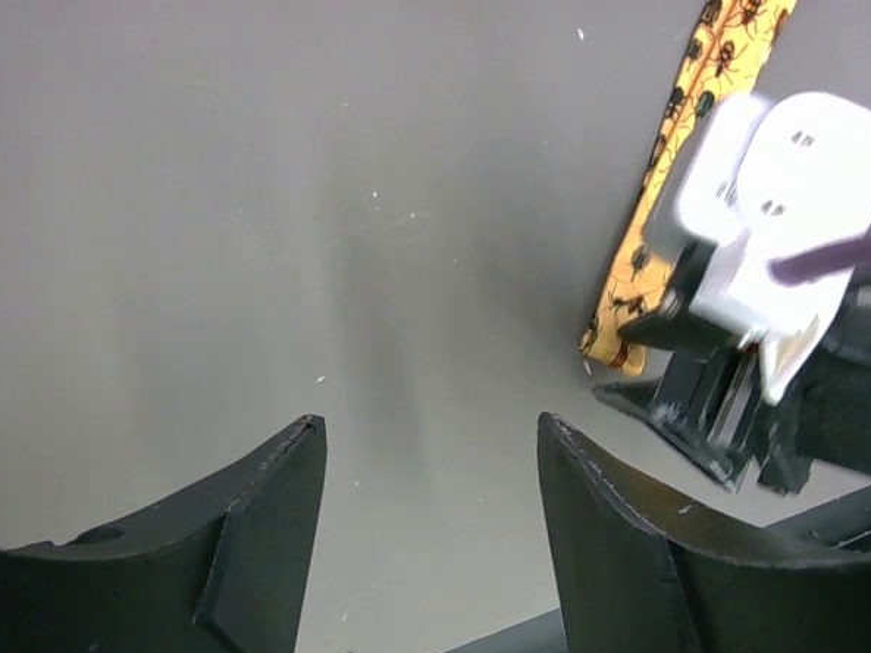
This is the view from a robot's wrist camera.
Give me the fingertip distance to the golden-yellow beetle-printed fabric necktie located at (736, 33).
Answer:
approximately 13.3 in
